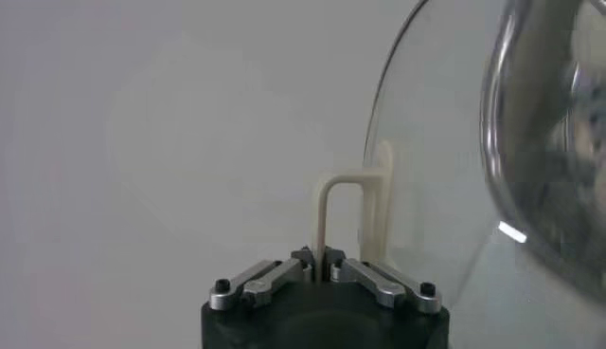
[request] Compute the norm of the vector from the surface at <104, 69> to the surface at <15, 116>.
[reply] approximately 16.9 centimetres
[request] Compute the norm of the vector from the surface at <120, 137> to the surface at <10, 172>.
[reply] approximately 19.9 centimetres
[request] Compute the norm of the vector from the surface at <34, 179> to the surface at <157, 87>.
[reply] approximately 26.2 centimetres
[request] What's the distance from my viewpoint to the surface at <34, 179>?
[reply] approximately 50.9 centimetres
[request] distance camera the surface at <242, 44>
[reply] approximately 45.2 centimetres
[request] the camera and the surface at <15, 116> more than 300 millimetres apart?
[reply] yes
